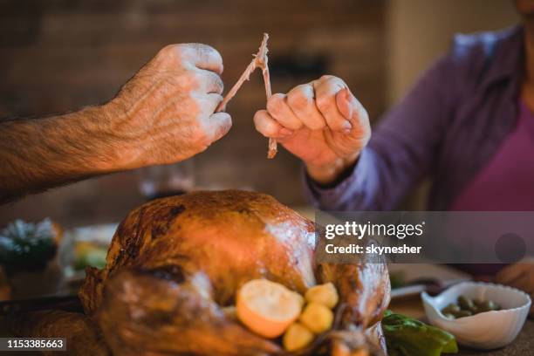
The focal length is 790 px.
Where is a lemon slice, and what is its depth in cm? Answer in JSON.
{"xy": [268, 307], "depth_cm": 76.5}
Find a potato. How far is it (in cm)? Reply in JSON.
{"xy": [323, 295], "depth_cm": 79.9}
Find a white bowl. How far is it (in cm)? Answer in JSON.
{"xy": [482, 321], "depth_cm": 94.3}
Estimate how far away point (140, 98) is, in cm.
91.9
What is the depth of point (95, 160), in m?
0.92
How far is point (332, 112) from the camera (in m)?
0.94
